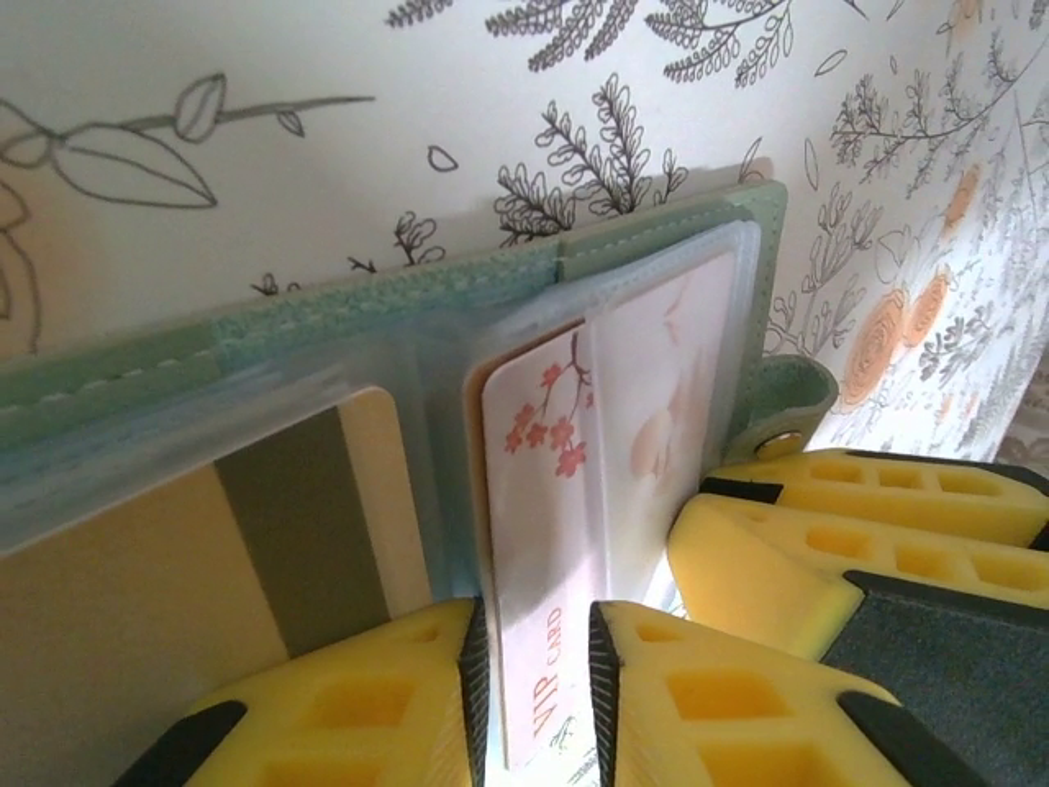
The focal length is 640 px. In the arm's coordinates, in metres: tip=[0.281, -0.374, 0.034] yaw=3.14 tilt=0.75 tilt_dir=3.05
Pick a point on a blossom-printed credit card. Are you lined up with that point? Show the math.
Blossom-printed credit card: pixel (549, 541)
Where the gripper would land if lowered straight down: (526, 614)
Error right in the image ≈ 0.005 m
Error up in the image ≈ 0.011 m
Image right, in the arm's axes = (cos(yaw), sin(yaw)) = (cos(3.14), sin(3.14)) = (-1.000, 0.002)
Image up, in the arm's axes = (-sin(yaw), cos(yaw)) = (-0.002, -1.000)
Move = error right × image right + error up × image up = 0.005 × (-1.000, 0.002) + 0.011 × (-0.002, -1.000) = (-0.005, -0.011) m
Goal = tip + move = (0.281, -0.374) + (-0.005, -0.011) = (0.276, -0.385) m
Length of the move = √((-0.005)² + (-0.011)²) = 0.012 m
Lined up (within 0.02 m)? 0.012 < 0.02, so yes
